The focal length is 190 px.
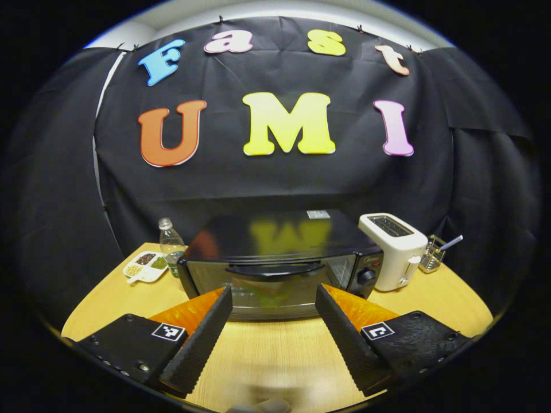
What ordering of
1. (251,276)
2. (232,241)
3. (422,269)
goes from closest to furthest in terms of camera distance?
(251,276)
(232,241)
(422,269)

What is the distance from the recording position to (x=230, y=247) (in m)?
0.259

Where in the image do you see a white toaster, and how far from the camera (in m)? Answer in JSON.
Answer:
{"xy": [392, 258], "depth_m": 0.296}

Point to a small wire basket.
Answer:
[432, 257]

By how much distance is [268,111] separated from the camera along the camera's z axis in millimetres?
580

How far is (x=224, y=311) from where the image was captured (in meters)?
0.113

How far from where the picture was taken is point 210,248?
25.8 cm

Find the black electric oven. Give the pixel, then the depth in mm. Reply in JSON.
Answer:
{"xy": [279, 252], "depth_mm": 242}

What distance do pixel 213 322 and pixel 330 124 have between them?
2.324 feet

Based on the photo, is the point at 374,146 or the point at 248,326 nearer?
the point at 248,326

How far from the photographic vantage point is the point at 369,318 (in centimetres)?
7.7

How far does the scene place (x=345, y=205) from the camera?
0.636 metres

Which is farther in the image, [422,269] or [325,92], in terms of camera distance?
[325,92]

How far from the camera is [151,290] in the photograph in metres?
0.345

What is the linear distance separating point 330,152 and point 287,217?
38.6 cm

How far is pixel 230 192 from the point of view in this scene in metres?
0.618

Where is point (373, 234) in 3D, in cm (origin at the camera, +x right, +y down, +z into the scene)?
(21.6, 7.0, 36.0)

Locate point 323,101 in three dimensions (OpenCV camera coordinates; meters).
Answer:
(0.185, -0.461, 0.579)

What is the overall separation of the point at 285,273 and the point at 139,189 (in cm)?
68.7

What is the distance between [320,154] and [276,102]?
0.276m

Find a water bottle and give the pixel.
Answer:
(172, 244)

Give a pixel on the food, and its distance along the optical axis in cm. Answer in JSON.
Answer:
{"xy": [267, 294], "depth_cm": 25.6}

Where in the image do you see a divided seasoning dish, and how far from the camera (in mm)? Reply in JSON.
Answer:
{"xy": [145, 267], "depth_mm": 410}
